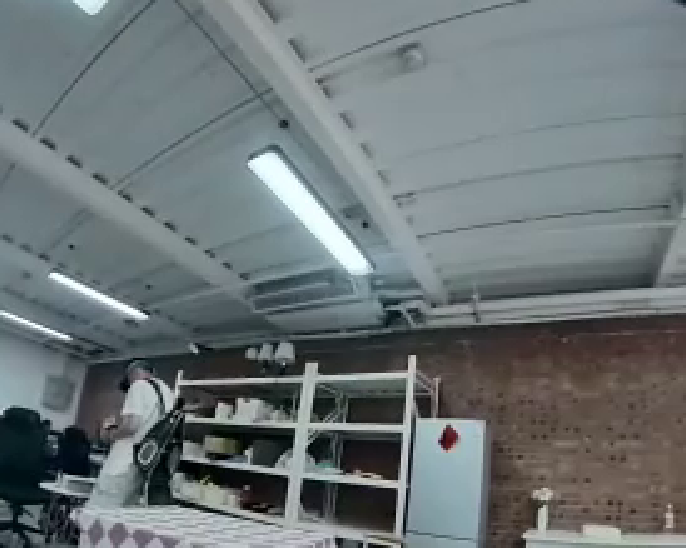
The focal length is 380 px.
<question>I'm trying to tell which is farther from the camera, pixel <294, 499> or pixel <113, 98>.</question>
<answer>pixel <294, 499></answer>
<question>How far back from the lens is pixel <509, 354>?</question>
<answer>The depth is 3.10 metres.</answer>
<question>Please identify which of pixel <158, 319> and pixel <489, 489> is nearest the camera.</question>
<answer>Pixel <489, 489>, I think.</answer>
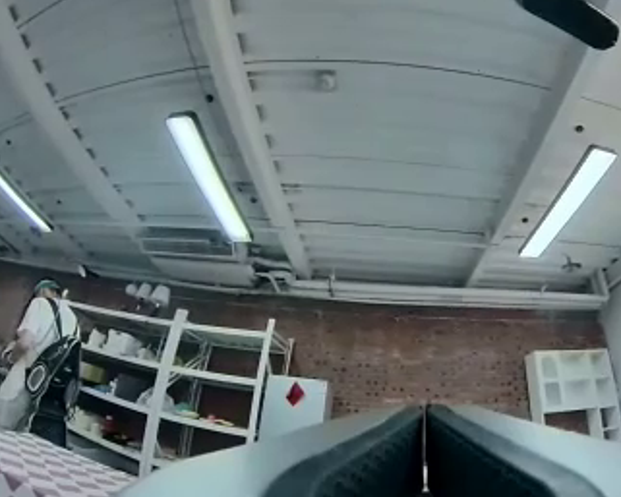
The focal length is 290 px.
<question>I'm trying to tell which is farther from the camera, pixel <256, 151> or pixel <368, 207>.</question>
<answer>pixel <368, 207></answer>
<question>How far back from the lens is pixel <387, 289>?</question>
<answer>The depth is 3.03 metres.</answer>
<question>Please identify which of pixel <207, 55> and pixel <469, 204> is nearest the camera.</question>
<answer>Pixel <207, 55>, I think.</answer>
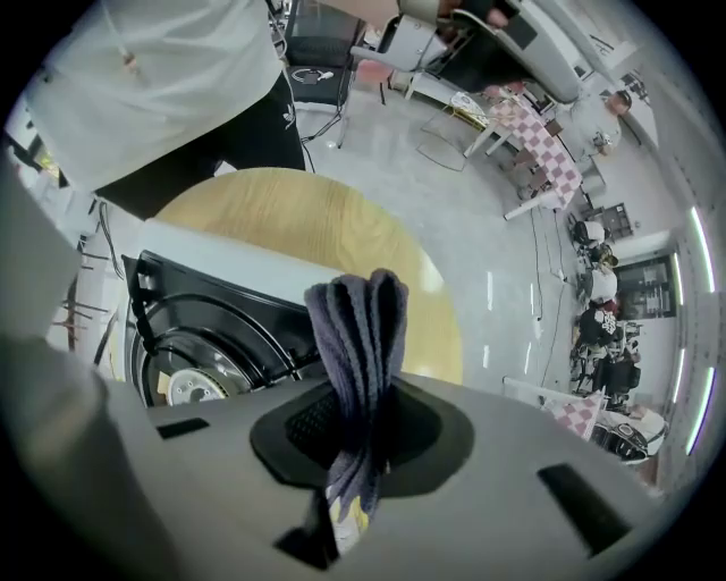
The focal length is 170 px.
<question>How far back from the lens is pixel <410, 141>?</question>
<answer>The depth is 1.20 metres.</answer>
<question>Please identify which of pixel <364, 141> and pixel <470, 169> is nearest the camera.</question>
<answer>Pixel <364, 141>, I think.</answer>
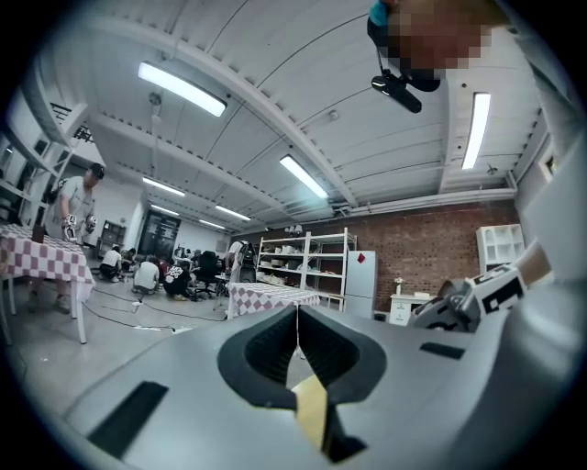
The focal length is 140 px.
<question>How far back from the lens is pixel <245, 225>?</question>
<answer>The depth is 5.62 metres.</answer>
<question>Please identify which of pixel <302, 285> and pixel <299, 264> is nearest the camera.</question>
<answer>Pixel <302, 285>, I think.</answer>
